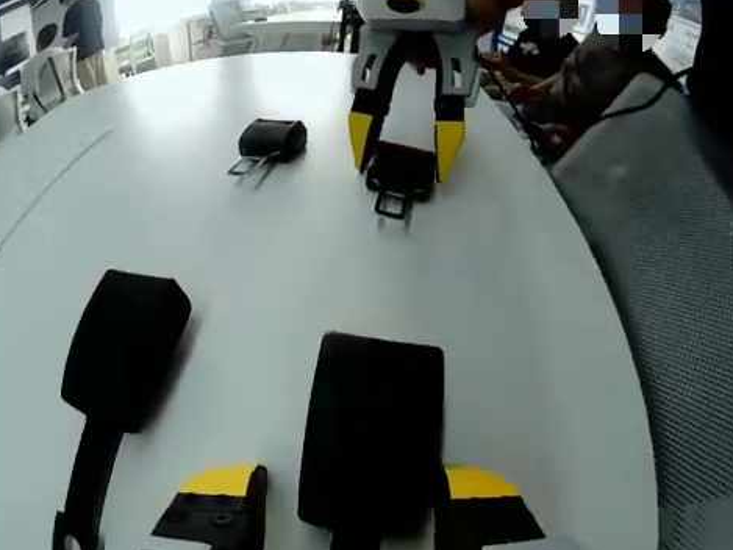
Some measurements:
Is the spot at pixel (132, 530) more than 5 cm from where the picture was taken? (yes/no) yes
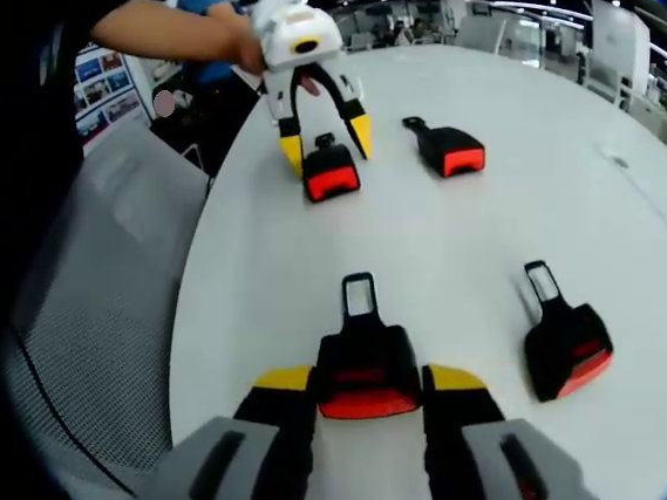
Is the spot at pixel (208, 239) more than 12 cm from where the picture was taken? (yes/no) yes
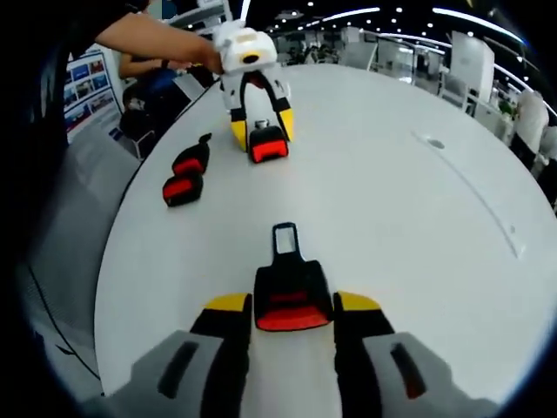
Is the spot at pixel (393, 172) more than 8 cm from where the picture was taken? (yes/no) yes
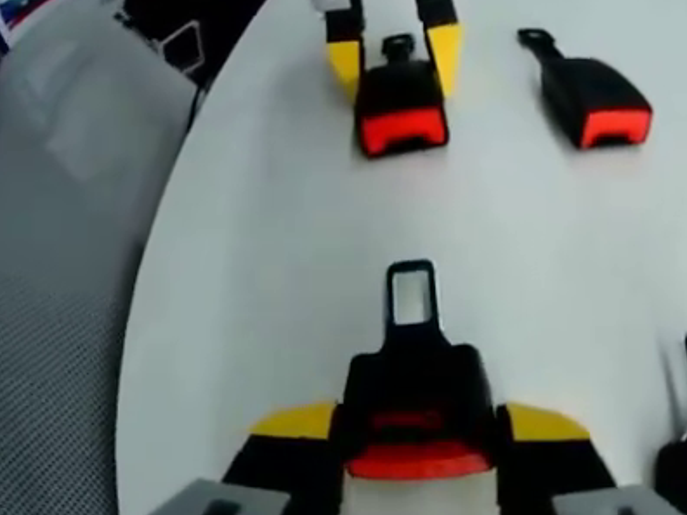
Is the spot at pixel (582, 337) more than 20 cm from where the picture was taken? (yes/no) no
